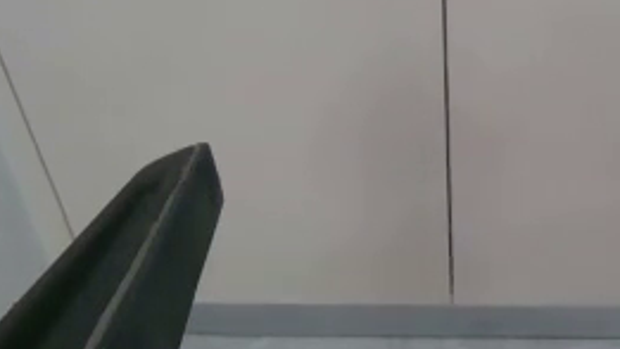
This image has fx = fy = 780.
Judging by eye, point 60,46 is 74.5 centimeters from the camera.
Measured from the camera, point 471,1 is 64.6 centimeters away.
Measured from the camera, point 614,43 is 64.5 centimeters away.
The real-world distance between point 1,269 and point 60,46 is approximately 23.9 centimeters.
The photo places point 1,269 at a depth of 82.7 centimeters.
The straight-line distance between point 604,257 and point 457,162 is 20.6 centimeters.
